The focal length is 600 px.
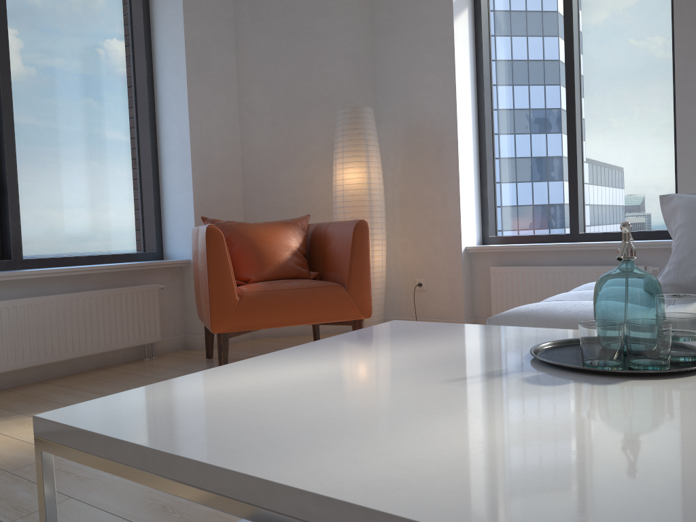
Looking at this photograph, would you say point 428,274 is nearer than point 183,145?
No

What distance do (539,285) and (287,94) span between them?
219 centimetres

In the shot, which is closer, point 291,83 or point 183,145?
point 183,145

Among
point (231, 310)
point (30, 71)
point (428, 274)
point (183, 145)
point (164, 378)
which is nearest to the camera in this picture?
point (231, 310)

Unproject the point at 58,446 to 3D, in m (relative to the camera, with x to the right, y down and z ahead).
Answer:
(-0.44, 0.28, 0.91)

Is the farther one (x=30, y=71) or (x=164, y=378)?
(x=30, y=71)

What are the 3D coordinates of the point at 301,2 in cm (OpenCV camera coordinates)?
(-33, -185, 432)

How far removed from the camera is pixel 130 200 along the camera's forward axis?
409 centimetres

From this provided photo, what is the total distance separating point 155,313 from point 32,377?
2.55 ft

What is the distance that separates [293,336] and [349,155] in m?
1.37

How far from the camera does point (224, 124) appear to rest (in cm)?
417

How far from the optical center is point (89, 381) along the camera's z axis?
3184 mm

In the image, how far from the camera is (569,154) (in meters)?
3.97

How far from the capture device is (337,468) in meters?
0.67

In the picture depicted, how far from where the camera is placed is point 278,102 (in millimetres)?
4314

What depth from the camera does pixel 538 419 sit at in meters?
0.82

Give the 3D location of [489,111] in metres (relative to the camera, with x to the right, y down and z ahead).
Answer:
(1.03, -1.08, 4.37)

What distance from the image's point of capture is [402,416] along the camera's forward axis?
86cm

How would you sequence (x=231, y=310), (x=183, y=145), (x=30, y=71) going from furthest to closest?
(x=183, y=145) > (x=30, y=71) > (x=231, y=310)

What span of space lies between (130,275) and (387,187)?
188cm

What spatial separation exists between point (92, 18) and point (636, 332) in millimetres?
3929

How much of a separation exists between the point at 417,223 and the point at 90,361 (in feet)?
7.54

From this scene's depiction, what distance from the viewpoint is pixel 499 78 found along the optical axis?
4348mm
